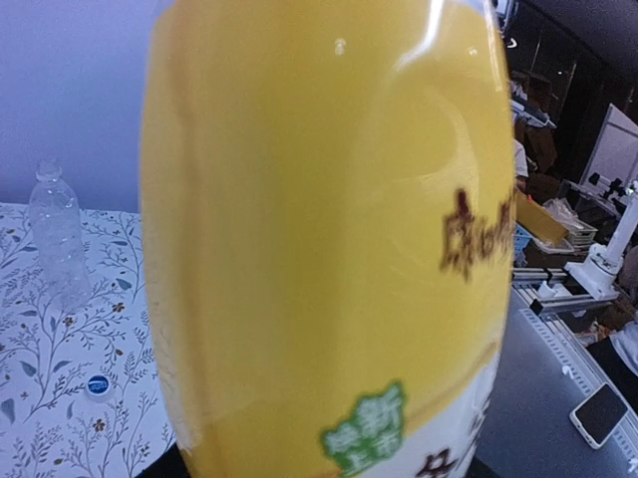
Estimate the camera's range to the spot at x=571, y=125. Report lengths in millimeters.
Looks like 3254 millimetres.
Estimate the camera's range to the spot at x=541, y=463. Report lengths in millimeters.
Looks like 305 millimetres.
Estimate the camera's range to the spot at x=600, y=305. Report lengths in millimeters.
Looks like 668 millimetres.
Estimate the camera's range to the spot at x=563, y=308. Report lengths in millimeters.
Looks like 624 millimetres.
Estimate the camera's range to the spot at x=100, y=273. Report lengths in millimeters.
Looks like 449 millimetres.
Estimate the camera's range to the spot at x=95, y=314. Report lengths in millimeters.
Looks like 384 millimetres.
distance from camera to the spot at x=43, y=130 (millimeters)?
Approximately 528 millimetres.
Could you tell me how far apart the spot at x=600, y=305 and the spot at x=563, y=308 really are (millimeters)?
That's roughly 192 millimetres.
